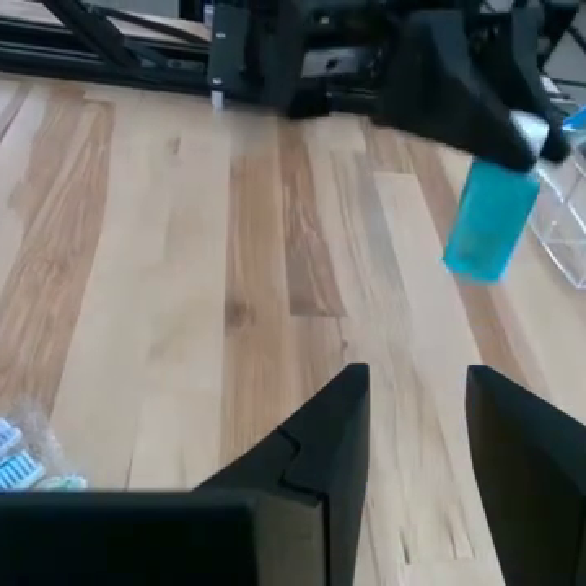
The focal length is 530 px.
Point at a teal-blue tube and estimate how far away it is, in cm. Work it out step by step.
Pixel: (500, 189)
Opposite edges: (458, 211), (520, 232)
Apparent span = sqrt((520 - 458)^2 + (232 - 211)^2) = 65 px
True span: about 3.3 cm
Distance = focal length * true span / apparent span = 530 * 3.3 / 65 = 26.9 cm
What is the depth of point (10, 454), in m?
0.248
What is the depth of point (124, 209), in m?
0.396
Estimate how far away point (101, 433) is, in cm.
27.7
